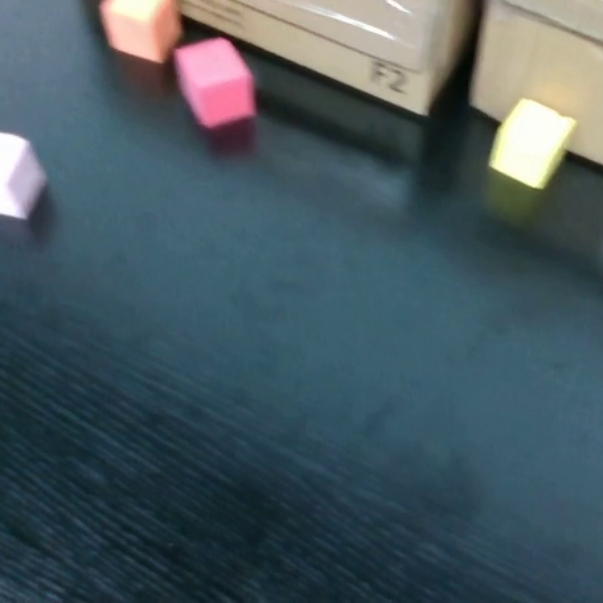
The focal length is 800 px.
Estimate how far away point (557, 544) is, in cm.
41.7
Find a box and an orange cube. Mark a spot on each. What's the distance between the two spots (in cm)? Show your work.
Box: pixel (385, 31), depth ≈ 52.0 cm
Orange cube: pixel (142, 17), depth ≈ 56.0 cm
Difference in the image plane ≈ 16.9 cm
Depth difference = 56.0 − 52.0 = 4.0 cm
Total distance = √(difference in the image plane² + depth difference²) = √(16.9² + 4.0²) = 17.4 cm
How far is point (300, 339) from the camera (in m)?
0.470
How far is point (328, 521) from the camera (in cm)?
41.6
